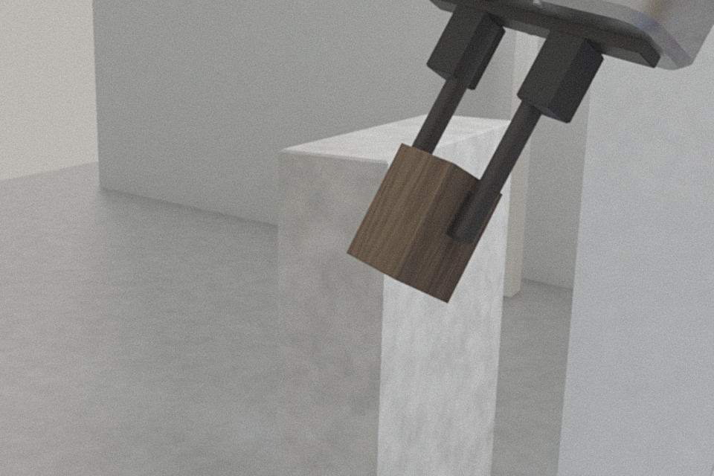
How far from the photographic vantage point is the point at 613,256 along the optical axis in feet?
6.444

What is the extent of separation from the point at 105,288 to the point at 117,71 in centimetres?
196.7

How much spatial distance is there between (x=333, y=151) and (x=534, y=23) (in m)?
1.048

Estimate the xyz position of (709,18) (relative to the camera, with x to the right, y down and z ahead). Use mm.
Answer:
(146, -91, 397)

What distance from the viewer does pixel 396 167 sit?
0.440 meters

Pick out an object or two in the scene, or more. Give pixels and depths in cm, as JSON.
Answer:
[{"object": "block", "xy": [418, 223], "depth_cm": 42.1}]

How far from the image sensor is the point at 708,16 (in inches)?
15.60

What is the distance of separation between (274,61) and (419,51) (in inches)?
32.30

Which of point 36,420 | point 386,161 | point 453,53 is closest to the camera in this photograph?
point 453,53

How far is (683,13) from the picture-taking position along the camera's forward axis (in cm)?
38.4

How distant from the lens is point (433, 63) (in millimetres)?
462

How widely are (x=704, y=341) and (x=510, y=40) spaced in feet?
6.937

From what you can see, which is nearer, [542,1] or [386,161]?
[542,1]

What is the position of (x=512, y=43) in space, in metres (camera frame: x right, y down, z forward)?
(0.612, -0.767, 3.782)

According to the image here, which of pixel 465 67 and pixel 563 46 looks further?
pixel 465 67

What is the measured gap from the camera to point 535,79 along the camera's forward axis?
1.373 ft

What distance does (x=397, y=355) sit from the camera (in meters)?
1.530

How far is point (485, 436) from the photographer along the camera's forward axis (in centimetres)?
202.4
